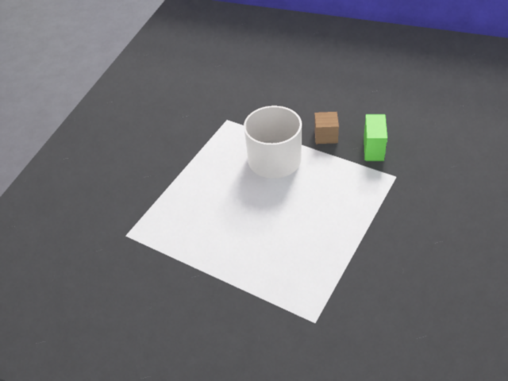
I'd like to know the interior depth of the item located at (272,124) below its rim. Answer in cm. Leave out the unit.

7.8

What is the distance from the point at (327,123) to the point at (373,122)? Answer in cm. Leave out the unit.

8.1

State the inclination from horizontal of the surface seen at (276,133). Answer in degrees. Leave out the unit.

89

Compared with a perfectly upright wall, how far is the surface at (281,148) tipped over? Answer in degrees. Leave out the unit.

1

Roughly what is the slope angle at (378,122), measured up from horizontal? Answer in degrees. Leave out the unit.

0

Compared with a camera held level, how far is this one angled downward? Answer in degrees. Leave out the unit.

48

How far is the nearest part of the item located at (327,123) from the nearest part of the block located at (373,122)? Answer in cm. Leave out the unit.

4.7

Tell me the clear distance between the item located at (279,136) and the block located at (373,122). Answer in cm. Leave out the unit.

11.1

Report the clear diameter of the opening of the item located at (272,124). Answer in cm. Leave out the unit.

9.2

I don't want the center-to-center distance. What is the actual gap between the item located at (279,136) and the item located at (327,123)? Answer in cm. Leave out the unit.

3.5

